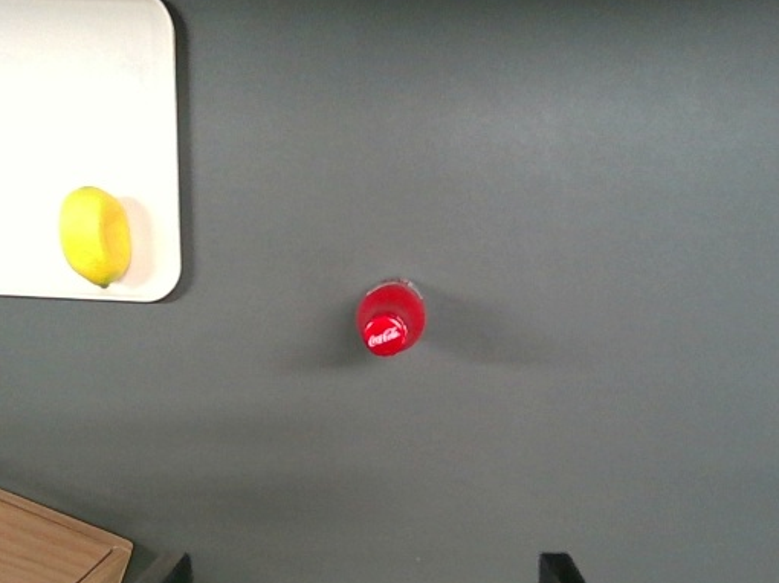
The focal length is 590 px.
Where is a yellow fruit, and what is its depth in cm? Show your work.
Location: (95, 238)
Opposite edges: (95, 188), (95, 283)
Size in the image = 283 - 188 = 95 px
Real size: about 8.1 cm
Depth = focal length * real size / size in the image = 590 * 8.1 / 95 = 50.3 cm
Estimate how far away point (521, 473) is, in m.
0.574
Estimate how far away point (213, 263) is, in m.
0.541
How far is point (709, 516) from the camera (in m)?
0.578
